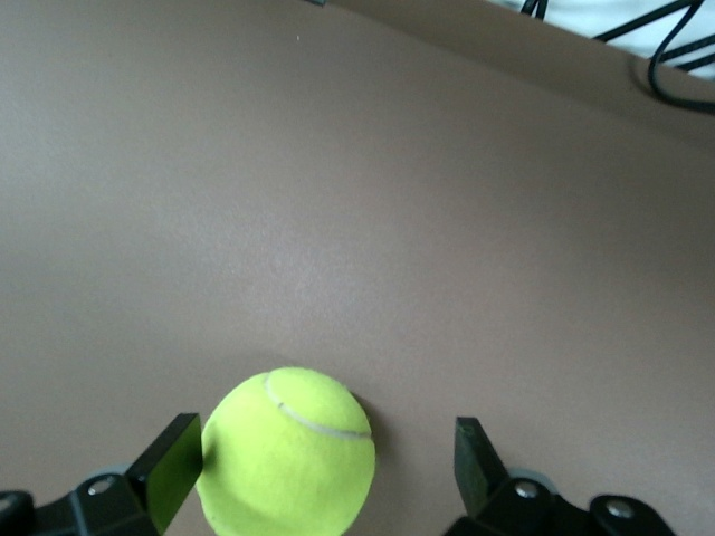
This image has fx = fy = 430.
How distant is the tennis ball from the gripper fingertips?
roughly 0.021 m
